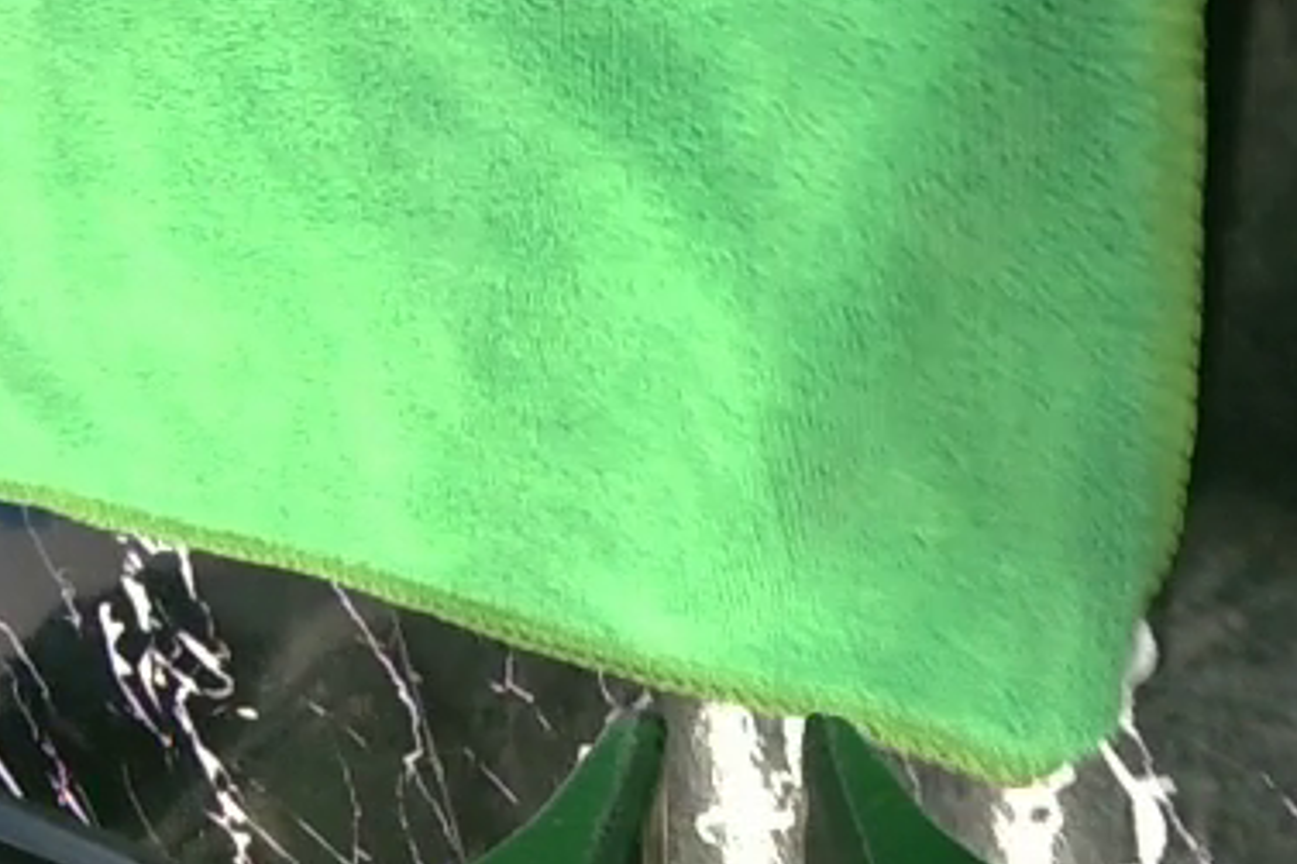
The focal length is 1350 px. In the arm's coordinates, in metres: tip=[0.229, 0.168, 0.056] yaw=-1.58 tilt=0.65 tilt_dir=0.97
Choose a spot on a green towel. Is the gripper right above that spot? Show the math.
Green towel: pixel (576, 191)
Where the gripper would land: (885, 593)
Offset right in the image ≈ -0.050 m
Offset up in the image ≈ 0.045 m
Image right, in the arm's axes = (cos(yaw), sin(yaw)) = (cos(-1.58), sin(-1.58)) = (-0.009, -1.000)
Image up, in the arm's axes = (-sin(yaw), cos(yaw)) = (1.000, -0.009)
Move = offset right * image right + offset up * image up = -0.050 * (-0.009, -1.000) + 0.045 * (1.000, -0.009) = (0.045, 0.050) m
New position = tip + move = (0.229, 0.168) + (0.045, 0.050) = (0.274, 0.218) m
Distance to move = sqrt(0.045^2 + 0.050^2) = 0.067 m
Lined up (within 0.02 m)? 0.067 >= 0.02, so no
